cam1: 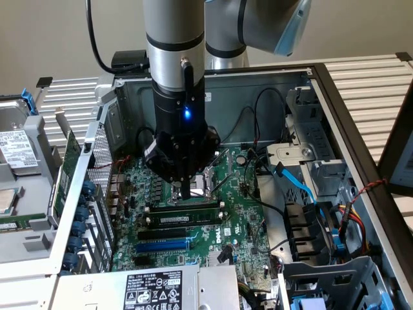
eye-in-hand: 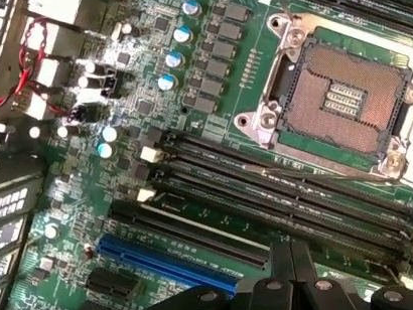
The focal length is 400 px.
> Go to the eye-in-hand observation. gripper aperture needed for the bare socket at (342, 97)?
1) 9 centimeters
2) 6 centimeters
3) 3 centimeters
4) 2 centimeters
2
